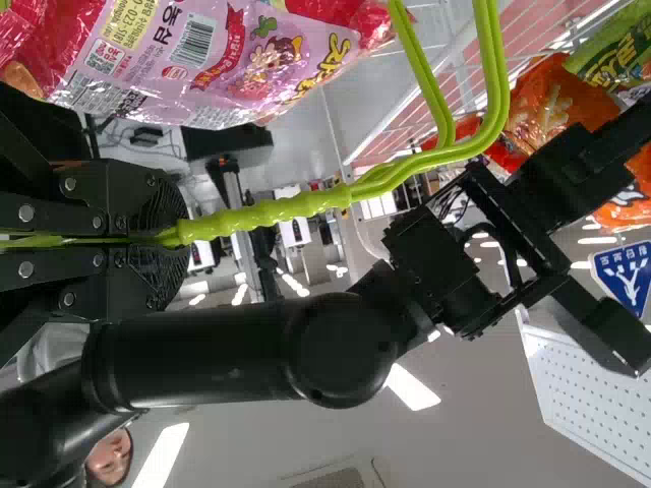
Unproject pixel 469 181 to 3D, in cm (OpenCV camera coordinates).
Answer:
(10.5, -4.3, 28.9)

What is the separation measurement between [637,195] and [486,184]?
0.658ft

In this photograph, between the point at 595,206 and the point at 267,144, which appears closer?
the point at 595,206

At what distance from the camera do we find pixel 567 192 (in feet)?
0.840

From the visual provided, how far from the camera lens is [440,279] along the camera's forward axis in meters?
0.272

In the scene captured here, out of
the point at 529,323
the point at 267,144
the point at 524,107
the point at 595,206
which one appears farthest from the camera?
the point at 267,144

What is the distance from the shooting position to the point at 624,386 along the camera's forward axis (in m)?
0.521

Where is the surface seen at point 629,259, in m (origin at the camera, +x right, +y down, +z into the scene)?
(1.879, 0.122, 2.440)

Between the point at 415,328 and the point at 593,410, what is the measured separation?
19.99 inches

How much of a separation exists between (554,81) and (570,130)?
0.509ft

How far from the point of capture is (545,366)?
0.670 m

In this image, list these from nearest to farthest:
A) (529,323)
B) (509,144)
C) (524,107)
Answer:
1. (524,107)
2. (509,144)
3. (529,323)

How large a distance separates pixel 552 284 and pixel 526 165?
0.270 feet

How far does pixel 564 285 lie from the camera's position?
0.872 ft

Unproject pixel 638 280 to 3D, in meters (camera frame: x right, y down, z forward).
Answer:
(1.931, 0.247, 2.435)

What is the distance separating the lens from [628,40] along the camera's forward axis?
0.936ft

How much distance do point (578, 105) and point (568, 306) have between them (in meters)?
0.219

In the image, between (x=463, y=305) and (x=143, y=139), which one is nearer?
(x=463, y=305)

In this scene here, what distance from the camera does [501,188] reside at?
279 millimetres

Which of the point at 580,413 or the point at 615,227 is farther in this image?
the point at 580,413

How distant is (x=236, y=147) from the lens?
254.2 cm

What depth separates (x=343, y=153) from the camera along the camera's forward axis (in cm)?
65.1

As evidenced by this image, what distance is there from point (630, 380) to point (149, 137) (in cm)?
288.6
